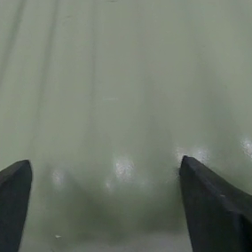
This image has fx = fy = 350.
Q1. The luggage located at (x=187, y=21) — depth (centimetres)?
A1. 22.6 centimetres

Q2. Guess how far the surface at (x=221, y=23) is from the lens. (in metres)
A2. 0.219 metres

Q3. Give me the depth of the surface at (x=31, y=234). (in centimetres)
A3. 16.5 centimetres

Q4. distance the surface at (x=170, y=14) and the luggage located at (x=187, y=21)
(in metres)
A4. 0.015 metres

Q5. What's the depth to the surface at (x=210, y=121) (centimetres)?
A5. 17.0 centimetres

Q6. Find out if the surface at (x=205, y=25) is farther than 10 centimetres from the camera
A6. yes

